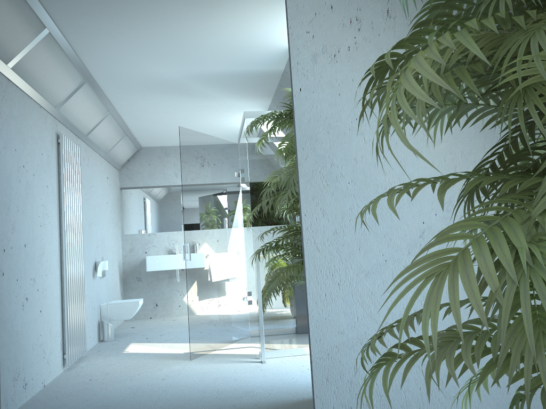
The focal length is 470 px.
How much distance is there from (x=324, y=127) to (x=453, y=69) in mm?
1103

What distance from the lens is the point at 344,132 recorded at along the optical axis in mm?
1853

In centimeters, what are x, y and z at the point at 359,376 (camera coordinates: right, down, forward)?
(32, 65, 177)

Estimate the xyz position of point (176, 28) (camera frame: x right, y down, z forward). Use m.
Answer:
(-0.37, -0.68, 1.82)

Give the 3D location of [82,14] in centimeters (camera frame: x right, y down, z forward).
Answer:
(-72, -72, 178)

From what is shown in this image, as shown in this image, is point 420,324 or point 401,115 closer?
point 401,115

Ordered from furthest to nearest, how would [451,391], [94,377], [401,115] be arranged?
[451,391] > [94,377] > [401,115]

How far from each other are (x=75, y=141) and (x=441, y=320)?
5.05 feet

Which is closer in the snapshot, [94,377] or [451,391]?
[94,377]

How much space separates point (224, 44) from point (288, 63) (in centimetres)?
26

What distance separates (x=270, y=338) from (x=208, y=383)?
0.27 metres

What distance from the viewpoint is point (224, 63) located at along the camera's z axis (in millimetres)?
1834

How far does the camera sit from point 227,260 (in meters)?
1.77

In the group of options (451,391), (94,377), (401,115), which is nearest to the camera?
(401,115)

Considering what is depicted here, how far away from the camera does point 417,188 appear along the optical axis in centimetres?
78

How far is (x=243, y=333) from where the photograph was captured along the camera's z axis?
1.75 metres

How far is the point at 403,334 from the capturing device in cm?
181

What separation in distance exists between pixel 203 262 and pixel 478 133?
1217 mm

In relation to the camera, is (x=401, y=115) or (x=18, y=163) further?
(x=18, y=163)

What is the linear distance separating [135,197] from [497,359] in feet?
4.34

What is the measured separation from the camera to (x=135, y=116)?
1772 millimetres

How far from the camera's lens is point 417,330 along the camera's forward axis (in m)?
1.82

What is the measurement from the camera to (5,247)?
1672mm
